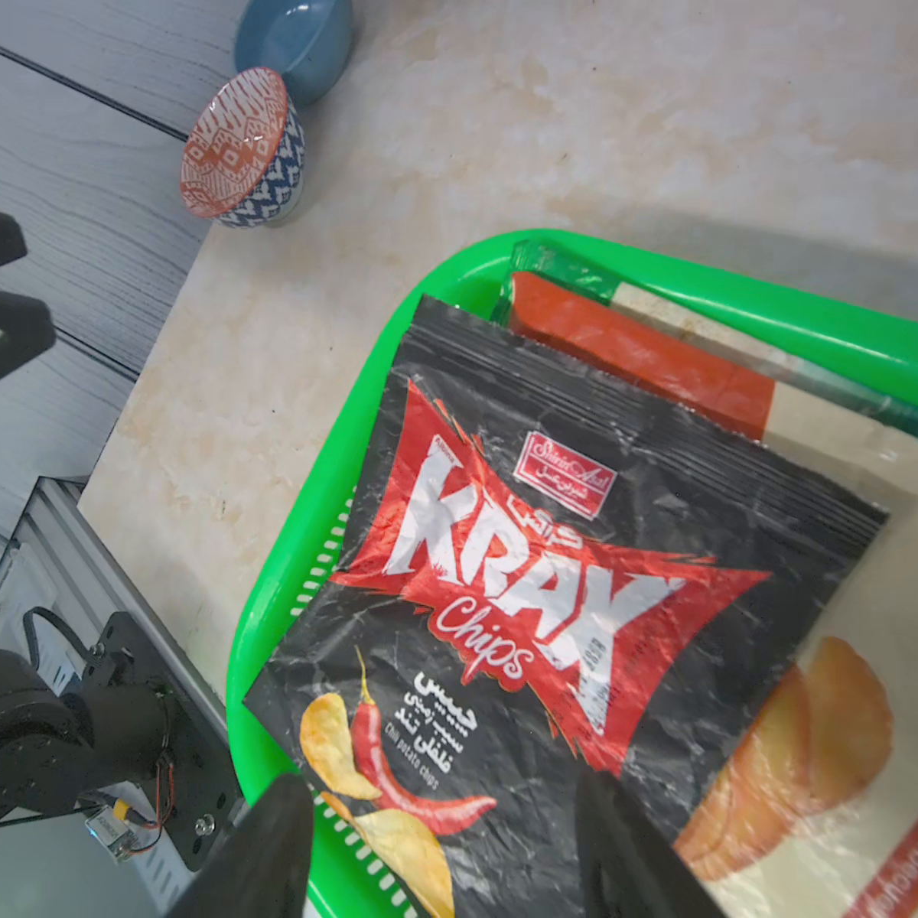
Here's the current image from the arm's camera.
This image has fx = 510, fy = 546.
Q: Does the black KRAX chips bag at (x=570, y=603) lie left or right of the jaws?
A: right
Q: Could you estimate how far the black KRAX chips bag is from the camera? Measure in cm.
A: around 17 cm
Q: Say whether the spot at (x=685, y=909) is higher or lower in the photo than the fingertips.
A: lower
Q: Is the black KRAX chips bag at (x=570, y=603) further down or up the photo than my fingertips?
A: up
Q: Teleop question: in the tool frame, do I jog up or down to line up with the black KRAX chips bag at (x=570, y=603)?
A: down
